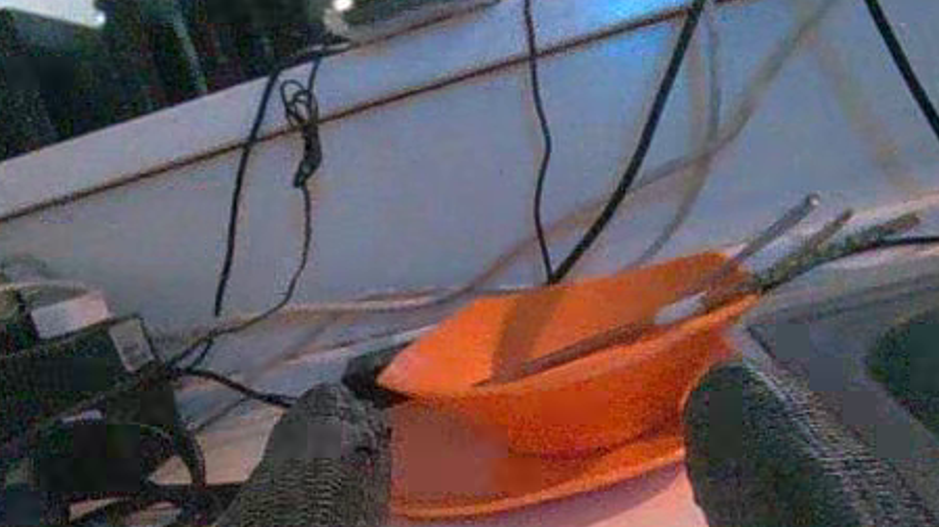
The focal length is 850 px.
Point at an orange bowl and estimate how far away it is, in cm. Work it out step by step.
Position in the image: (588, 404)
Edge pixels: (420, 400), (723, 336)
Span in the image = sqrt((723 - 420)^2 + (400 - 336)^2) = 310 px
Real span: about 13.3 cm
Distance from the camera = focal length * real span / span in the image = 850 * 13.3 / 310 = 36.5 cm
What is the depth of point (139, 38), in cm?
62.7
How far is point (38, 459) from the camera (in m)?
0.391
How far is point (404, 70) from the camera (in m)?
0.555
